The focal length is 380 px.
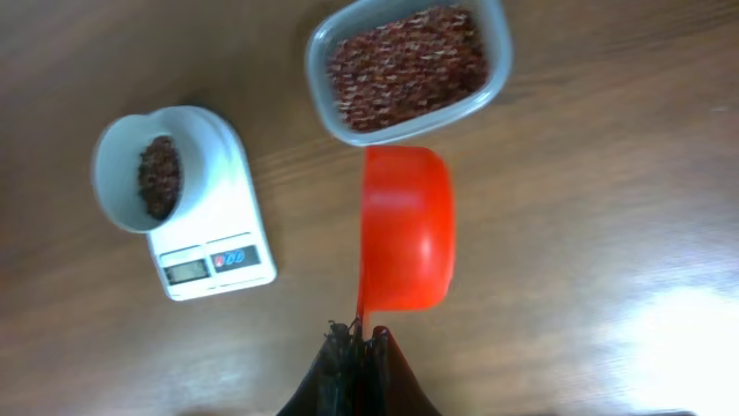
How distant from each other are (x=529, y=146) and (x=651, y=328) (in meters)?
0.194

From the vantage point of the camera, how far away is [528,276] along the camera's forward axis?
1.172 ft

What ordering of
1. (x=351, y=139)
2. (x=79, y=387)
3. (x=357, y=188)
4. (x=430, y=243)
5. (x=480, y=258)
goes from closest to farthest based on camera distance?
(x=430, y=243), (x=351, y=139), (x=480, y=258), (x=357, y=188), (x=79, y=387)

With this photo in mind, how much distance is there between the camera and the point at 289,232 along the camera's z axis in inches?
16.95

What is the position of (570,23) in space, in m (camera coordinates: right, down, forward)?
(0.184, -0.165, 0.333)

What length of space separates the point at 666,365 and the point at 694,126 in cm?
20.8

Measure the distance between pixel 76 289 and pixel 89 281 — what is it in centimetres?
3.0

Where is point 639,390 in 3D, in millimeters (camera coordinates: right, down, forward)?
(247, 165, 335)

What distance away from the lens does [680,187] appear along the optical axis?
0.316 meters

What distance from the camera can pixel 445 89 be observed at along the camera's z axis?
1.102ft

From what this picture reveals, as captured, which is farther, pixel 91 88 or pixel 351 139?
pixel 91 88

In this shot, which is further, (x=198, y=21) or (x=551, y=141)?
(x=198, y=21)

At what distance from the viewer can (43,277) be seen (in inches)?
22.06

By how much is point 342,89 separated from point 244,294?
0.893 ft

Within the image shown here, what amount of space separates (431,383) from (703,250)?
0.275 m

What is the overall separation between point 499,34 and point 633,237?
8.40 inches

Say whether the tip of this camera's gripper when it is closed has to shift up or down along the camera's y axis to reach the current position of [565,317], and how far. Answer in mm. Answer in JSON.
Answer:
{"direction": "down", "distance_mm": 68}

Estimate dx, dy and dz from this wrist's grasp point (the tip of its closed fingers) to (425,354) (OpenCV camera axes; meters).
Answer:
(0.062, 0.119, 0.297)

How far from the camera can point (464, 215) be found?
14.62 inches

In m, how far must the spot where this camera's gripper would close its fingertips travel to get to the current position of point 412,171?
0.055

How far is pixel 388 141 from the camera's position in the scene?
32.1cm

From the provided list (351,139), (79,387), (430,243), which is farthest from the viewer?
(79,387)

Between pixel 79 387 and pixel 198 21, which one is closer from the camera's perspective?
pixel 198 21

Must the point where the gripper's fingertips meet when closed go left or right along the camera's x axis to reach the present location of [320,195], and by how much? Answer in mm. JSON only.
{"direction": "left", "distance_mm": 51}

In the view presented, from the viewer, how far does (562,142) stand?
0.341 m

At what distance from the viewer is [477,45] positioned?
0.324 metres

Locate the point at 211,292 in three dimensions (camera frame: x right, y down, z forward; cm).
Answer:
(-18.7, 10.3, 45.1)
